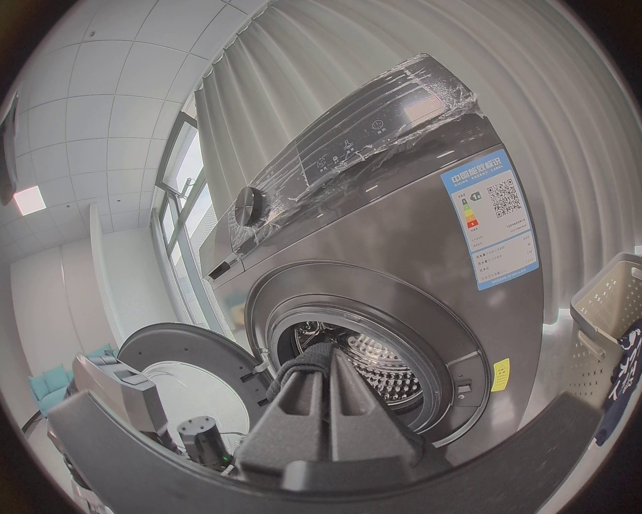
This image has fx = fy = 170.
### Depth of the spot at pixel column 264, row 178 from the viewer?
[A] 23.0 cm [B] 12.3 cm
A

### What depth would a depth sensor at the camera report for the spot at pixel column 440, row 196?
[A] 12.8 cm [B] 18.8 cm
A

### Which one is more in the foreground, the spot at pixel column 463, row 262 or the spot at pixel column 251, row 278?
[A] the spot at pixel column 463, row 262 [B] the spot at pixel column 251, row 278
A

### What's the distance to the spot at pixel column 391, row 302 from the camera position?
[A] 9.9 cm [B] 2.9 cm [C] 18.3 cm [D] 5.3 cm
C

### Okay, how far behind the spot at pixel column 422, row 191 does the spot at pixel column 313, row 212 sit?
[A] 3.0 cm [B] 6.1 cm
B

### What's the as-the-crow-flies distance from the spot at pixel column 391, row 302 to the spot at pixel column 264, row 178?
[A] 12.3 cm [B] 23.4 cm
B

